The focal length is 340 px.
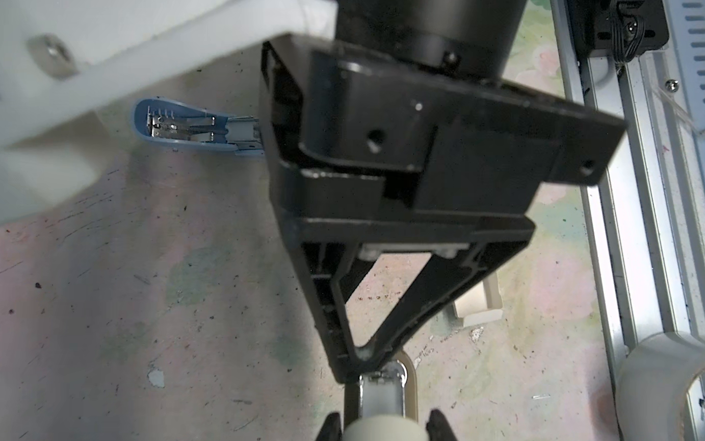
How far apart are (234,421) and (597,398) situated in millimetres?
244

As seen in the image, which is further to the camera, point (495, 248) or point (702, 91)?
point (702, 91)

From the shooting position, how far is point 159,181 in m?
0.258

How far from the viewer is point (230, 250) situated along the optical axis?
24.7 centimetres

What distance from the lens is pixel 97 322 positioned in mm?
244

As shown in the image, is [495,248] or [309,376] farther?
[309,376]

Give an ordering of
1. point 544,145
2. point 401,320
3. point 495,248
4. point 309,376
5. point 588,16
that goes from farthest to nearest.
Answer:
point 588,16 → point 309,376 → point 401,320 → point 495,248 → point 544,145

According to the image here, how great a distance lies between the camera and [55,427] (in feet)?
0.771

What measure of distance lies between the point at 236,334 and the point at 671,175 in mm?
333

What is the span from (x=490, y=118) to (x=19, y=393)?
32.4 centimetres

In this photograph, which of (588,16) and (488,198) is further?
(588,16)

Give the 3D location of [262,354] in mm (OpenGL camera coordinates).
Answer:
(-59, -84, -234)

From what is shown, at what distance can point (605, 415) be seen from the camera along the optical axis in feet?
0.706

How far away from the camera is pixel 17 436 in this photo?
235 mm

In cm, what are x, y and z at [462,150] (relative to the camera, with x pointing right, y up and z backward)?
(2.0, 1.1, -6.0)

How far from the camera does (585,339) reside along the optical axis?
0.735ft

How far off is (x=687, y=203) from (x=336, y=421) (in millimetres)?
297

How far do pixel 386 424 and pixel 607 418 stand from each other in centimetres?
23.2

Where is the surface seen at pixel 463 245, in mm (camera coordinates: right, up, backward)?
(26, -6, -77)

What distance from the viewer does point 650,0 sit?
24.8cm

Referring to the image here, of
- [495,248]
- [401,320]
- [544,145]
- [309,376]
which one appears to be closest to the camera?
[544,145]

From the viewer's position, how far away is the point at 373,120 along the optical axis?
2.11 inches

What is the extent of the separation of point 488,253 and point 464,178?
0.033 m
